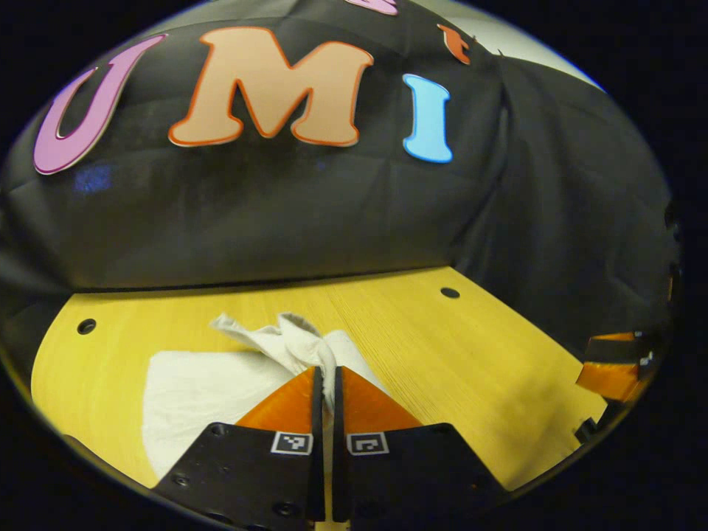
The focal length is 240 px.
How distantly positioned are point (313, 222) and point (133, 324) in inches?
15.86

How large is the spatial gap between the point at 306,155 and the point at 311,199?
8.6 centimetres

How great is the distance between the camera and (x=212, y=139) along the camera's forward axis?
24.9 cm

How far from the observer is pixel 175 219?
291mm

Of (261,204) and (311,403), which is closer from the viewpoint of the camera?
(311,403)

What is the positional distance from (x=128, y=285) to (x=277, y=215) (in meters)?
0.355

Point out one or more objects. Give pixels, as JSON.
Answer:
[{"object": "yellow wooden table", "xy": [449, 347]}, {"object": "cream trousers", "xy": [205, 391]}]

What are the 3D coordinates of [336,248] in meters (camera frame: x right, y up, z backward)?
(-0.033, 0.038, -0.454)

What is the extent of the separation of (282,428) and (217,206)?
13.95 inches

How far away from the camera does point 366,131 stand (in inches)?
13.96

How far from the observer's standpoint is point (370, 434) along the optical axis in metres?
0.070

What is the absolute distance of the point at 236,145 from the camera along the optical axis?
0.275 meters

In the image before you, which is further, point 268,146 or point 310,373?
point 268,146

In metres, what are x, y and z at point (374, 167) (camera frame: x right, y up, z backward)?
(0.040, 0.201, -0.395)

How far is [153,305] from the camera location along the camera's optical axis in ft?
1.083

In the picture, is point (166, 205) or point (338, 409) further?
point (166, 205)

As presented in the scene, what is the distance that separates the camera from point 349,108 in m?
0.313

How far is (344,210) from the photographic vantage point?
16.28 inches
